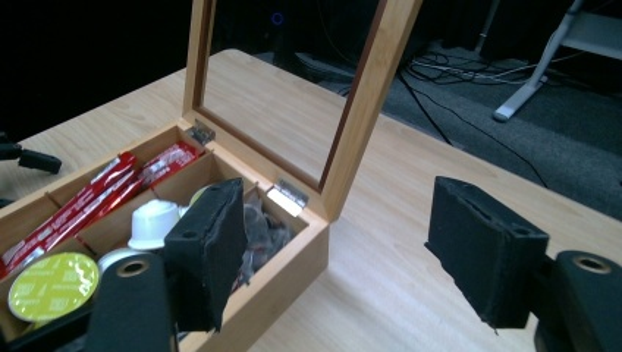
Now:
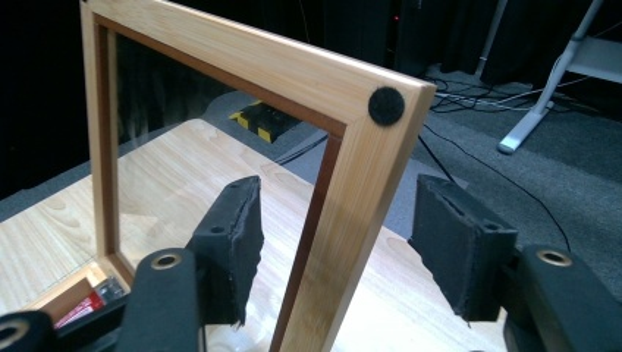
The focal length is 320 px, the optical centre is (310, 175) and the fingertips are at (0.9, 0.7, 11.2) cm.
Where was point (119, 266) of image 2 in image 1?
[205, 114]
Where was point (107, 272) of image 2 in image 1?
[192, 122]
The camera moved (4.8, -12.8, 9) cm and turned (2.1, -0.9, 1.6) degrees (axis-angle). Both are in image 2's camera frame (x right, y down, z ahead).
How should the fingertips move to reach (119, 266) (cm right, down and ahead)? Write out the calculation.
Same point in image 1: (205, 114)
Lens distortion: small
With the camera's turn undone = (205, 114) rotated by (-2.1, 0.9, -1.6) degrees = (210, 129)
Parallax in y = 129 - 266 = -137 px
Pixels from centre = 129 - 175 = -46 px
Depth = (focal length * move down - pixels from centre * move ahead) / parallax = (320 * (-12.8) - (-46) * 9) / (-137) = (-4096 - (-414)) / (-137) = -3682 / (-137) = 26.9 cm
Right of the camera ~ -16.2 cm
Down from the camera ~ 7.7 cm
Offset = (right, down, depth) - fingertips = (-16.2, 7.7, 26.9) - (0.9, 0.7, 11.2) = (-17.1, 7.0, 15.7) cm
Between the fingers? no
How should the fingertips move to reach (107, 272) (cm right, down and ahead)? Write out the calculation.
Same point in image 1: (192, 122)
Lens distortion: small
With the camera's turn undone = (192, 122) rotated by (-2.1, 0.9, -1.6) degrees = (197, 137)
Parallax in y = 137 - 272 = -135 px
Pixels from centre = 137 - 175 = -38 px
Depth = (focal length * move down - pixels from centre * move ahead) / parallax = (320 * (-12.8) - (-38) * 9) / (-135) = (-4096 - (-342)) / (-135) = -3754 / (-135) = 27.8 cm
Right of the camera ~ -17.8 cm
Down from the camera ~ 8.5 cm
Offset = (right, down, depth) - fingertips = (-17.8, 8.5, 27.8) - (0.9, 0.7, 11.2) = (-18.7, 7.8, 16.6) cm
Between the fingers? no
